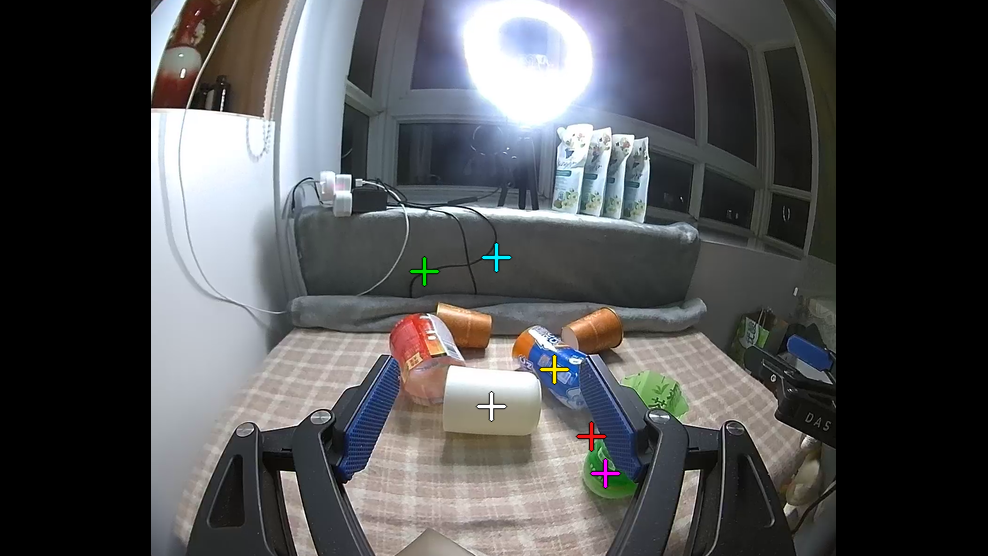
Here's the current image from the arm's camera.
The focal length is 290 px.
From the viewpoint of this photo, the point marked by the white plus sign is 25.1 cm away.
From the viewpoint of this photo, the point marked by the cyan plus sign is 48.0 cm away.
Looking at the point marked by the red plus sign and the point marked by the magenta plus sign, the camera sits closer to the point marked by the magenta plus sign.
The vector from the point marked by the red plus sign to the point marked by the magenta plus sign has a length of 8.9 cm.
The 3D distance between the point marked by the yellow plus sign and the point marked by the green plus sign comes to 27.4 cm.
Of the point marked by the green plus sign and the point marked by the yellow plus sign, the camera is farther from the point marked by the green plus sign.
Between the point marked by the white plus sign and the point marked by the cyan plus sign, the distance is 27.7 cm.
